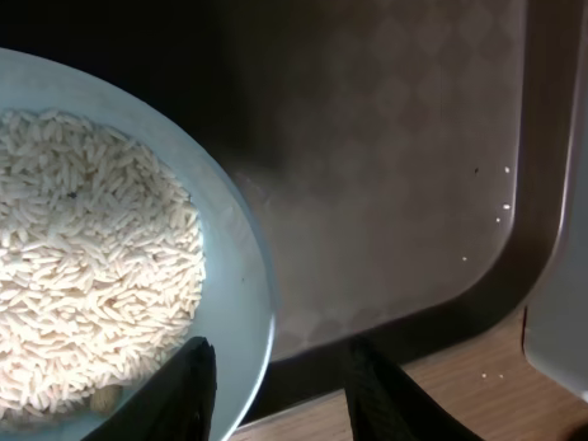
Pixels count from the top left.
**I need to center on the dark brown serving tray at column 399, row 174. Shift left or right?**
right

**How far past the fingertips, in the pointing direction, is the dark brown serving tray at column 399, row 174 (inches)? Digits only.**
2.9

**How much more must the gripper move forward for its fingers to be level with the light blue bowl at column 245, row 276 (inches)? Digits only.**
1.0

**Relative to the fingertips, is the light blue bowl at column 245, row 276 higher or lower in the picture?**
higher

